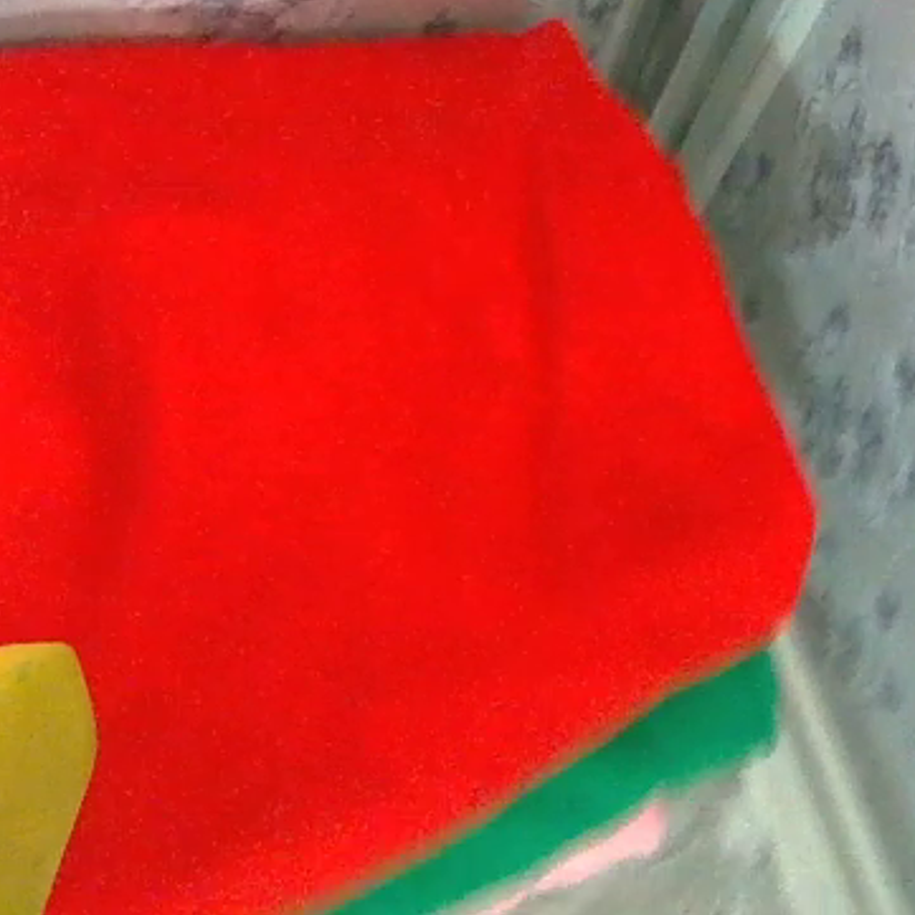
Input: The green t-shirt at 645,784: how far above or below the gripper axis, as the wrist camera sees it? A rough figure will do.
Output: down: 14 cm
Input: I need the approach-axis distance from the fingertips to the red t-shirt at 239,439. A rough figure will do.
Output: about 11 cm
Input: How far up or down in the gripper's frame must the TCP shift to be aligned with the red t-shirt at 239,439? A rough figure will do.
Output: down: 4 cm
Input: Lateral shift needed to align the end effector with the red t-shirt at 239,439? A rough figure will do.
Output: left: 7 cm
